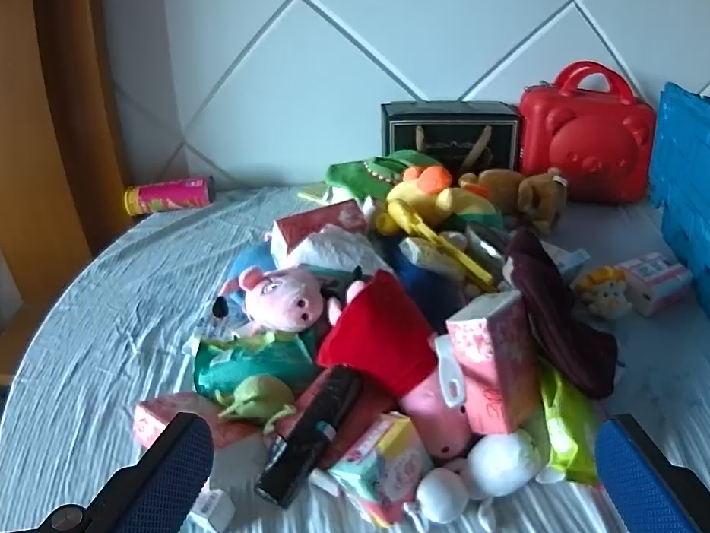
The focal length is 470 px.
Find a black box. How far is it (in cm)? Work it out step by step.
Pixel: (450, 130)
Edges: (381, 139), (519, 138)
Size in the image = sqrt((519 - 381)**2 + (139 - 138)**2) = 138 px
Real size ~ 27.6 cm
Depth = focal length * real size / size in the image = 470 * 27.6 / 138 = 94.0 cm
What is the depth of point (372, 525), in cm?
38.9
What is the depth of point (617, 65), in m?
0.94
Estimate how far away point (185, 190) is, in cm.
89.2
